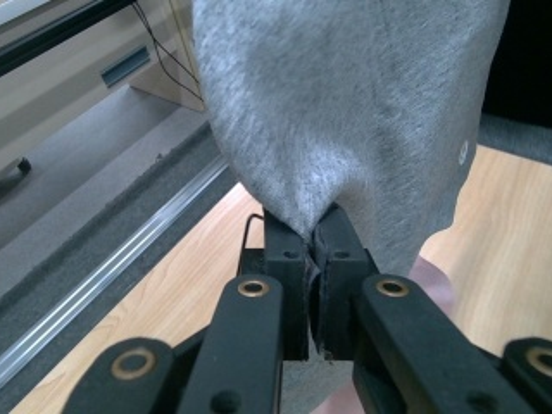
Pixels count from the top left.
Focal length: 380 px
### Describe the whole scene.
A black gripper is pinching a piece of soft grey fabric above a light wood-grain surface. Something pink is partly visible beneath the fabric. Grey flooring, a metal strip and pale furniture with a dark cable are in the background.

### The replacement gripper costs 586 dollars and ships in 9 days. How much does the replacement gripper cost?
The replacement gripper costs 586 dollars.

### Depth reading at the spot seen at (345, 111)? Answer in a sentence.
The camera sees the spot seen at (345, 111) at a depth of 10.1 centimeters.

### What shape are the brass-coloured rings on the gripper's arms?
The brass-coloured rings are round.

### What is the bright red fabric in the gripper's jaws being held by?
The fabric held between the black jaws is grey, not bright red.

